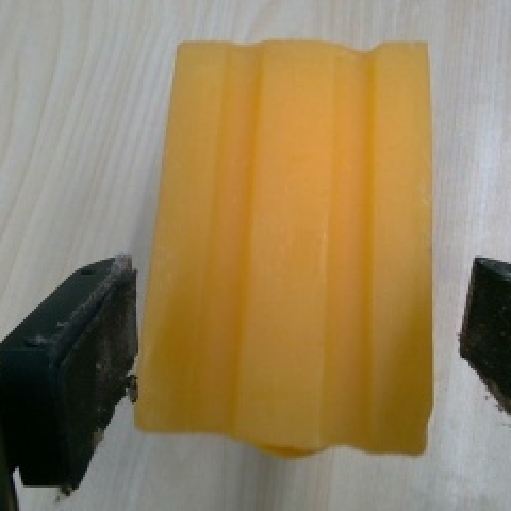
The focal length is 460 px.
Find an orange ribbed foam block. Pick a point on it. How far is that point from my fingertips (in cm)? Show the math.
Where the fingertips would meet: at (299, 286), depth ≈ 11.4 cm
Orange ribbed foam block: at (286, 360), depth ≈ 10.9 cm
Forward = object depth − fingertip depth = 10.9 − 11.4 = -0.5 cm
Right of the fingertips ≈ -0.3 cm
Down from the fingertips ≈ 1.7 cm
Total distance = √(forward² + right² + down²) = √((-0.5)² + (-0.3)² + 1.7²) = 1.8 cm
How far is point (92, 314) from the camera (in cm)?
7.5
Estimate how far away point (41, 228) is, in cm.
21.6
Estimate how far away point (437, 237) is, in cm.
19.9
